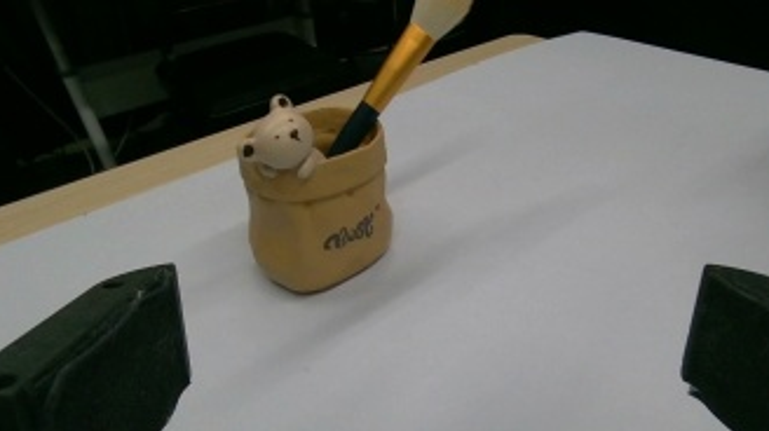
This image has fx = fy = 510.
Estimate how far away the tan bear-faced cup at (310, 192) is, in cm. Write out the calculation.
True size ≈ 7.0 cm
Edges: (250, 199), (383, 185)
Size in pixels = √((383 - 250)² + (199 - 185)²) = 134 px
Distance from the camera = focal length · true size / size in pixels = 510 · 7.0 / 134 = 26.6 cm
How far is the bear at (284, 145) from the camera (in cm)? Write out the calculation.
True size ≈ 3.3 cm
Edges: (264, 175), (304, 118)
Size in pixels = √((304 - 264)² + (175 - 118)²) = 70 px
Distance from the camera = focal length · true size / size in pixels = 510 · 3.3 / 70 = 24.0 cm
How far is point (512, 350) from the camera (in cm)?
25.2
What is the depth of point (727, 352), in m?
0.081
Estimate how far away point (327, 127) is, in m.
0.301
